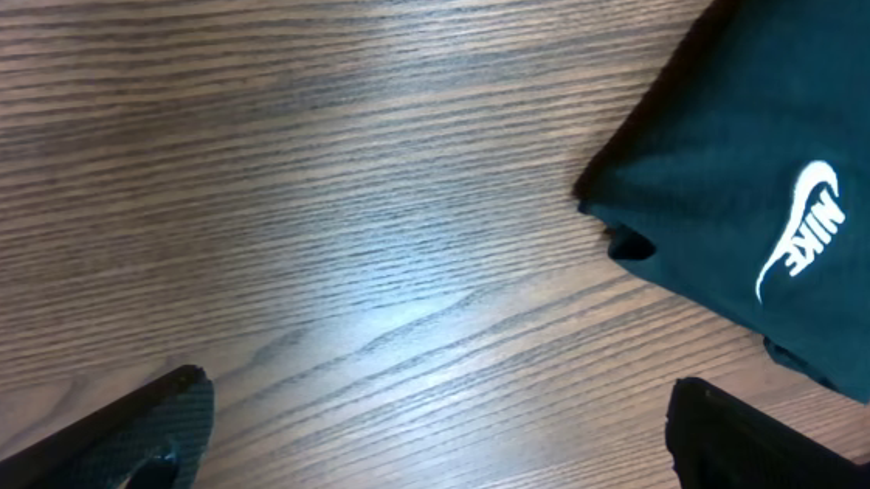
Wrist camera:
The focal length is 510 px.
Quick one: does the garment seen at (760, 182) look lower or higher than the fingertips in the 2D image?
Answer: Higher
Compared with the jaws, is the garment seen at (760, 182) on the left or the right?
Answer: Right
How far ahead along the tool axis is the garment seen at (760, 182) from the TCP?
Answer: Approx. 9.2 centimetres
